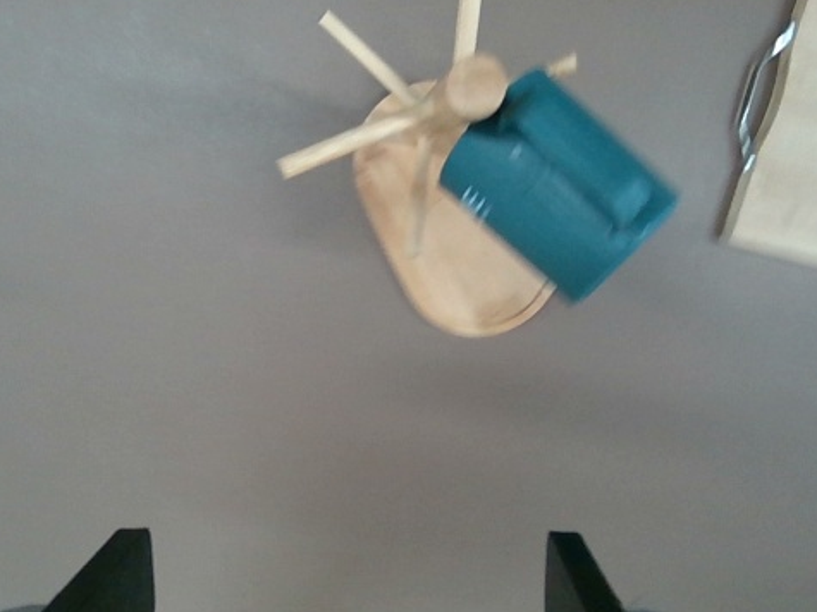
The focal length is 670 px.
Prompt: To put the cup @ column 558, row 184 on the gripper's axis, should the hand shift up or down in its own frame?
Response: You'd move up.

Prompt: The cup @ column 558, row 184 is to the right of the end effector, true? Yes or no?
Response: yes

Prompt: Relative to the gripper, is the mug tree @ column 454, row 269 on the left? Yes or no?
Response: no

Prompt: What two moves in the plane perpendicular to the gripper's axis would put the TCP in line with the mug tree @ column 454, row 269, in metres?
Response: Shift 0.063m right and 0.068m up.

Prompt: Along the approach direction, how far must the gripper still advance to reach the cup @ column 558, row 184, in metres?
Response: The cup @ column 558, row 184 is 0.146m ahead.

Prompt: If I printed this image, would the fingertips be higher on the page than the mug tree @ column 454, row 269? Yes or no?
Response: No.

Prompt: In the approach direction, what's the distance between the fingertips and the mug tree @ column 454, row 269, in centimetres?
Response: Around 40.5cm forward.

